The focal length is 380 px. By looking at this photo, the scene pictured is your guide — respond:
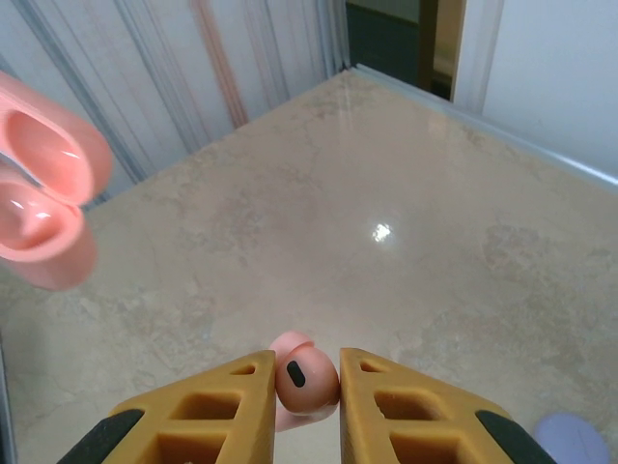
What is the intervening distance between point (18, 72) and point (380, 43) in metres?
2.543

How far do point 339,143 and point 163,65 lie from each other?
322mm

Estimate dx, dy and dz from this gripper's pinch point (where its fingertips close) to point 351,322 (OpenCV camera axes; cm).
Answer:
(4.8, 6.7, 32.1)

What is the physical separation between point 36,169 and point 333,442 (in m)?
0.336

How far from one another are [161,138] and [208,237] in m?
0.272

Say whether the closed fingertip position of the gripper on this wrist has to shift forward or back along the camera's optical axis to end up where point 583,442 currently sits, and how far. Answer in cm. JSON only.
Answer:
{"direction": "forward", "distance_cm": 20.0}

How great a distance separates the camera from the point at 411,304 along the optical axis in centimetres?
41.6

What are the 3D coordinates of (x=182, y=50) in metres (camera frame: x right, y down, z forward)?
(-0.210, -0.300, 0.636)

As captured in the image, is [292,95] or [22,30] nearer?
[22,30]

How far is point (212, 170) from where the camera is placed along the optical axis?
2.079ft

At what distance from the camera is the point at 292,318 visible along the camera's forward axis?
430mm

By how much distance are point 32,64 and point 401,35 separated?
2642 millimetres

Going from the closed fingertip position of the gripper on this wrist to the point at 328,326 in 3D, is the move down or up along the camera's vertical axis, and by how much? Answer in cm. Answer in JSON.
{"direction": "down", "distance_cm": 7.2}

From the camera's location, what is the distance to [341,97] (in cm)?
71.5

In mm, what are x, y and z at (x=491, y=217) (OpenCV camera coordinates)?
(231, -15, 473)

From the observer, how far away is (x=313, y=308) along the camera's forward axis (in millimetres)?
434

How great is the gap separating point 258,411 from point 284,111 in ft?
2.293

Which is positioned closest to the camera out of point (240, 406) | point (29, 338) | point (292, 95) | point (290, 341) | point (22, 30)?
point (240, 406)

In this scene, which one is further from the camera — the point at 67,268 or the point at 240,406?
the point at 67,268

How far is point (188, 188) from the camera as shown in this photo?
2.021 feet

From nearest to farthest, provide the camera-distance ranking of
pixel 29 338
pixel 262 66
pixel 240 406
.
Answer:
pixel 240 406 < pixel 29 338 < pixel 262 66

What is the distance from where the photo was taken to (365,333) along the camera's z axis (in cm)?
40.3

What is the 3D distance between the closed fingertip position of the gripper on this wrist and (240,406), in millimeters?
31

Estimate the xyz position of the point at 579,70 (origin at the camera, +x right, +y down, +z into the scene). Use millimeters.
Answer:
(376, -219, 519)

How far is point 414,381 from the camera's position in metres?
0.074

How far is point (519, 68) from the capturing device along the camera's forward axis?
1.932 ft

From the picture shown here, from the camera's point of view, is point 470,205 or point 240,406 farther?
point 470,205
